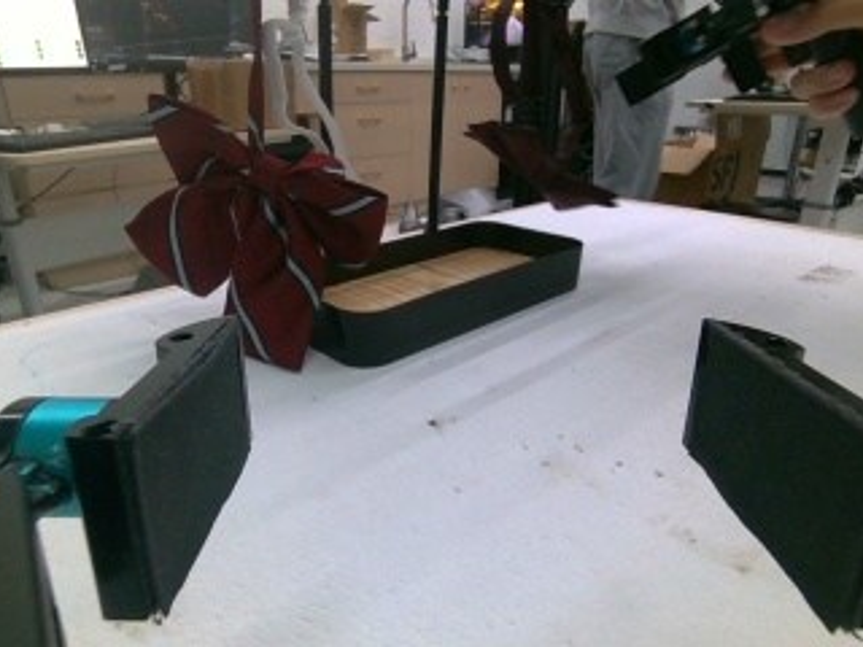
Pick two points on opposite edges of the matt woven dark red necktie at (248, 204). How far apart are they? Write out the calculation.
Real size ≈ 12.1 cm
Endpoints: (167, 98), (319, 297)
Size in pixels = √((319 - 167)² + (297 - 98)²) = 250 px
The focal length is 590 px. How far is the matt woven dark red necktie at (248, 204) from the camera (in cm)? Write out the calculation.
Distance from the camera = focal length · real size / size in pixels = 590 · 12.1 / 250 = 28.6 cm
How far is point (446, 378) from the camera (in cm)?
28.6
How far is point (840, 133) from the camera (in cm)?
171.6
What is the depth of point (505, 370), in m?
0.29
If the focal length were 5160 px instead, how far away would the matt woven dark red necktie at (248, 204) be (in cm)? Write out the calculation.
Distance from the camera = focal length · real size / size in pixels = 5160 · 12.1 / 250 = 249.7 cm
